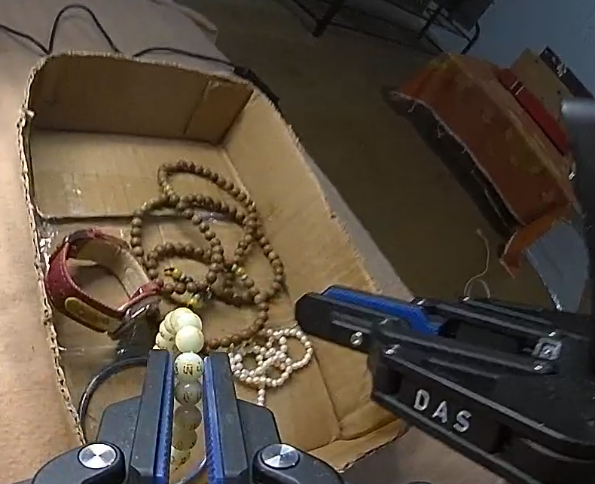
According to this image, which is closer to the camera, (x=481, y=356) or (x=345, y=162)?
(x=481, y=356)

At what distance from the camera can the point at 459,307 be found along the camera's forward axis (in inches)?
7.49

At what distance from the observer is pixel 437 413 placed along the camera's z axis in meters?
0.125

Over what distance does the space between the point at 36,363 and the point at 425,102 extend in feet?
5.165

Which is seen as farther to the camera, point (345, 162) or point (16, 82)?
point (345, 162)

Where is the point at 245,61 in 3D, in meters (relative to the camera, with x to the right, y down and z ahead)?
(-0.132, -0.515, 1.256)

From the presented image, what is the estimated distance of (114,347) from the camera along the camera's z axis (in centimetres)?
21.3

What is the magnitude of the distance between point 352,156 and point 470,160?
1.806 ft

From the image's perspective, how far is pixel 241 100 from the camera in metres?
0.336

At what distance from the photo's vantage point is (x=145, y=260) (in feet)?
0.844

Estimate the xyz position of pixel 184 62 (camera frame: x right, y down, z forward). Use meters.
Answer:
(-0.107, -0.180, 0.432)

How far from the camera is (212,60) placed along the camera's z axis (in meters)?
0.467

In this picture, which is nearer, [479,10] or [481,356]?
[481,356]

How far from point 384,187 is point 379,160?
115 mm

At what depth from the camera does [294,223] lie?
30.9 cm

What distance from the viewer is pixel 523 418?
10.3cm

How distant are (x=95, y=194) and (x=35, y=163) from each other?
0.044 m

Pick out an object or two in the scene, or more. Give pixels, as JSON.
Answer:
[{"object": "pale green bead bracelet", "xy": [187, 368]}]
